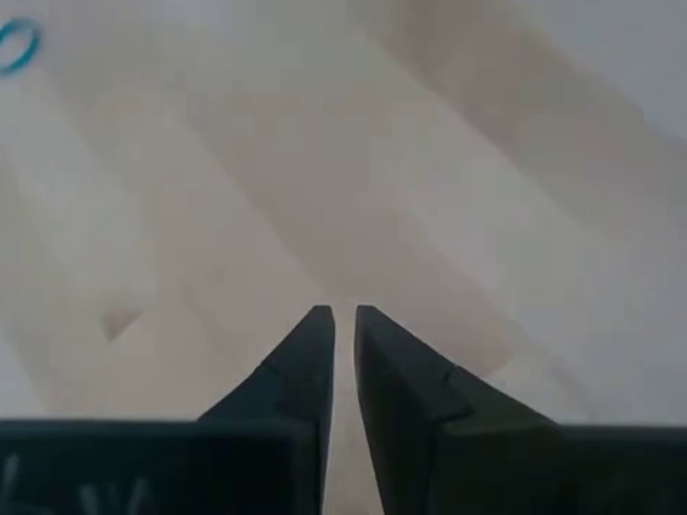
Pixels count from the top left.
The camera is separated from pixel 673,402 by 16.6 cm.
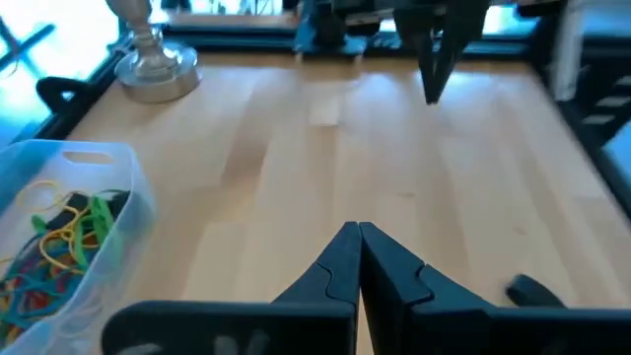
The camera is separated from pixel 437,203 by 36.7 cm.
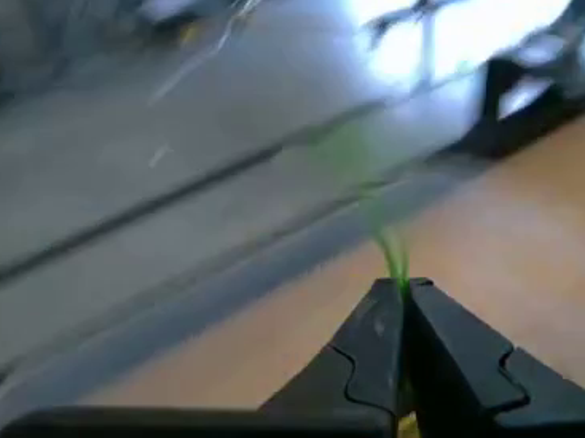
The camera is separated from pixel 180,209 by 171.0 cm.
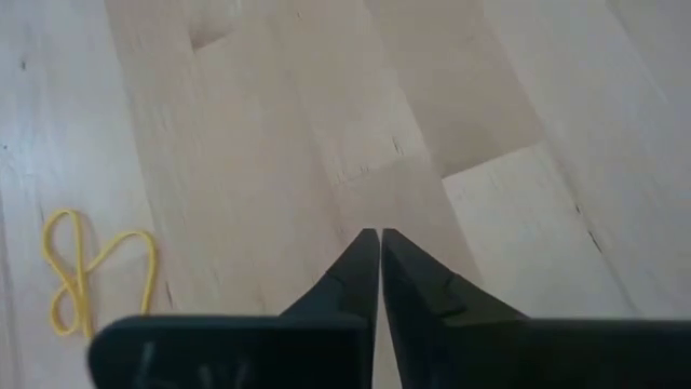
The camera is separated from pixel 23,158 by 20.2 cm.
